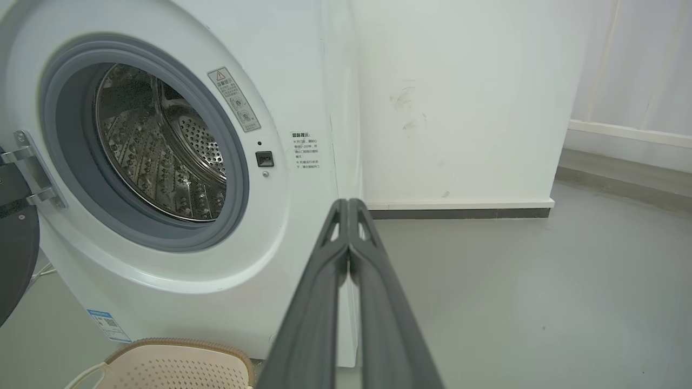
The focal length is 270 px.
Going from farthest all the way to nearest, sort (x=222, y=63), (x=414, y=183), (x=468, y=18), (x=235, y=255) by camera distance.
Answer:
(x=414, y=183)
(x=468, y=18)
(x=235, y=255)
(x=222, y=63)

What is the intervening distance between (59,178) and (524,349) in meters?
0.97

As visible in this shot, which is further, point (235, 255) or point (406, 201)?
point (406, 201)

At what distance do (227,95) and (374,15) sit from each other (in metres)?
0.66

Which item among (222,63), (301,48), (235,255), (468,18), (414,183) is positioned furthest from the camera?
(414,183)

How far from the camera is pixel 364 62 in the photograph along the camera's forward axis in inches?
33.74

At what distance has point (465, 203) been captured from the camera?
101.2cm

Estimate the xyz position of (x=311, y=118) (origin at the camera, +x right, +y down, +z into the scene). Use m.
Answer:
(-0.039, -0.087, 0.316)

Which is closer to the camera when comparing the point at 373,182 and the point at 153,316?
the point at 153,316

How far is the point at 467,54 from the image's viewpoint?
2.644ft

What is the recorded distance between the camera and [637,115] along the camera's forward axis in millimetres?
1137

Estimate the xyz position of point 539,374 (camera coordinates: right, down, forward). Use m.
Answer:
(0.393, 0.370, 0.514)

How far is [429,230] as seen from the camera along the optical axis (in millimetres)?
994

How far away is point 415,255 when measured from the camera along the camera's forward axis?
881 mm

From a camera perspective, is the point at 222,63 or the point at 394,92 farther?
the point at 394,92

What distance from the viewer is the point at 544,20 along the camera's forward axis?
738 mm

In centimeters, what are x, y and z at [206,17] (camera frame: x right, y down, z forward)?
(-14.7, -18.6, 27.9)

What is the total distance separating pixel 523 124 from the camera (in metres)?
0.87

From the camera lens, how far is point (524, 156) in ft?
2.98

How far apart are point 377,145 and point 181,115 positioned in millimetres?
623

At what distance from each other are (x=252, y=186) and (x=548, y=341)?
710 millimetres

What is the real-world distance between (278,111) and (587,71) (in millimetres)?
1541

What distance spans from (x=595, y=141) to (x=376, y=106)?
1.21 meters
